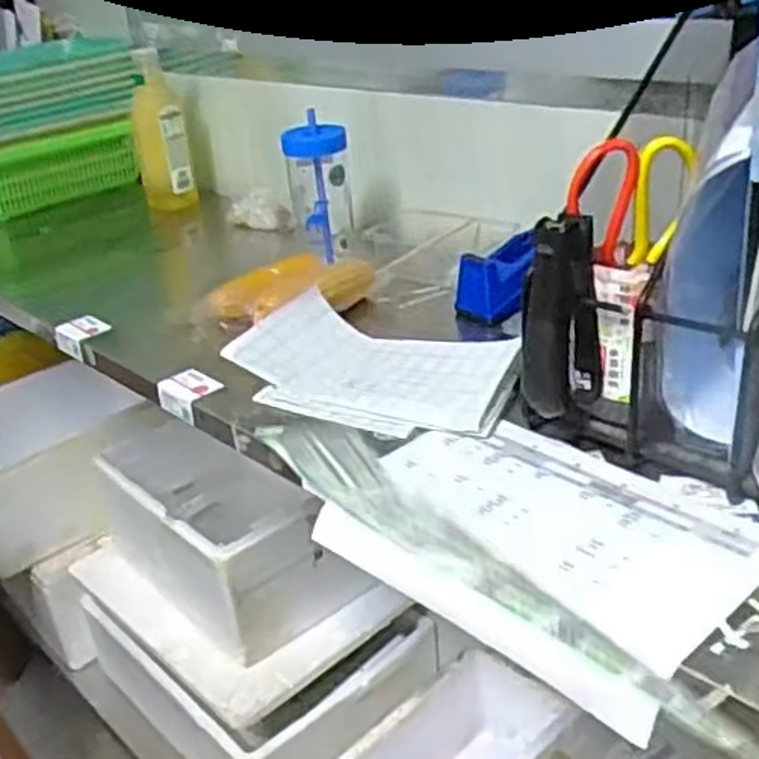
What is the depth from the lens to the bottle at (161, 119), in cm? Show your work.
Edge pixels: (145, 48), (174, 211)
Actual span across the line of sight ≈ 25.9 cm
Apparent span = sqrt((174 - 145)^2 + (211 - 48)^2) = 166 px
Focal length ≈ 910 px
Distance from the camera = focal length * actual span / apparent span = 910 * 25.9 / 166 = 142.0 cm
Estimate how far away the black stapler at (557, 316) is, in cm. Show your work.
Edge pixels: (562, 212), (561, 418)
Actual span across the line of sight ≈ 15.7 cm
Apparent span = sqrt((562 - 561)^2 + (418 - 212)^2) = 206 px
Distance from the camera = focal length * actual span / apparent span = 910 * 15.7 / 206 = 69.4 cm
